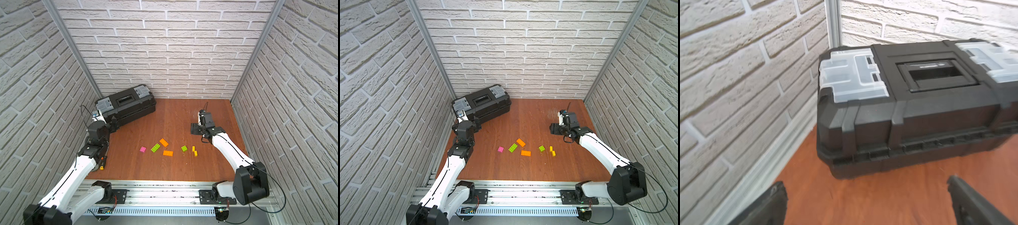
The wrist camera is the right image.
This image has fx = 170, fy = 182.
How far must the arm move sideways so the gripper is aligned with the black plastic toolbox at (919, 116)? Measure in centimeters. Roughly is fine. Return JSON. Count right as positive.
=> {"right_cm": 7}
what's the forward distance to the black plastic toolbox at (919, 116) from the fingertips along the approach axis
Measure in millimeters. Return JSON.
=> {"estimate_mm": 144}
